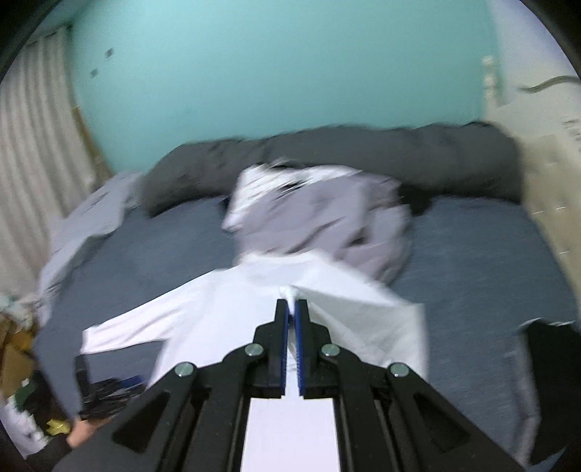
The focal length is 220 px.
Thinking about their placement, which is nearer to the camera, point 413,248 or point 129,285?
point 413,248

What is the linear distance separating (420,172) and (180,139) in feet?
4.22

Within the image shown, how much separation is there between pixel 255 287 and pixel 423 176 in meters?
0.63

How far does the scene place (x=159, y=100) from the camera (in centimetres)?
95.3

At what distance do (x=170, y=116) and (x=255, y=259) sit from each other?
3.761 ft

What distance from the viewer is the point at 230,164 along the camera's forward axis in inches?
34.12

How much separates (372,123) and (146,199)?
3.698 ft

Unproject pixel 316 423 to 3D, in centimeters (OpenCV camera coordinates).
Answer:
(4.5, 29.6, 28.8)

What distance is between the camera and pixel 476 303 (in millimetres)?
352

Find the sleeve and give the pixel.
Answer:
[363,320]

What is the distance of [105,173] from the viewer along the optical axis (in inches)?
54.70

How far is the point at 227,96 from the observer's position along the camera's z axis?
90.7 cm

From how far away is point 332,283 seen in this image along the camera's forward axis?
462 mm

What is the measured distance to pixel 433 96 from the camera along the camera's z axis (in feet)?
2.12

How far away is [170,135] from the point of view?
112.0 centimetres

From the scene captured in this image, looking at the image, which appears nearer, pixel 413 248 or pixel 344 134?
pixel 413 248

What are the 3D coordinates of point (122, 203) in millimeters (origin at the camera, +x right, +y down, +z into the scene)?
(-1009, -267, 1048)

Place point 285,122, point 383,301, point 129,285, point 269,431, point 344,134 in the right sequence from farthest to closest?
point 285,122
point 344,134
point 129,285
point 383,301
point 269,431
